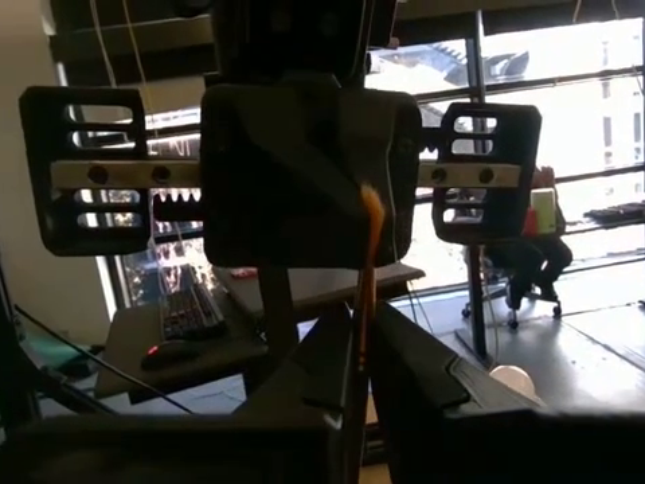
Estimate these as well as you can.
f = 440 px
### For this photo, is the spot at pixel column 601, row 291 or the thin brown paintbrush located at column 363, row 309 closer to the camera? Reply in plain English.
The thin brown paintbrush located at column 363, row 309, I think.

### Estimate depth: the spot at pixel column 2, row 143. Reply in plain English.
Its depth is about 3.04 metres.

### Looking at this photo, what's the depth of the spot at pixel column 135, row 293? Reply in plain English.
I'd estimate 3.46 metres.

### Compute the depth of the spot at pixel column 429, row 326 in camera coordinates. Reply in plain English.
Somewhere near 3.21 metres.

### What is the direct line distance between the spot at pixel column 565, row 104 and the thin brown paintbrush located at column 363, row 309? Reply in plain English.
They're about 4.33 metres apart.

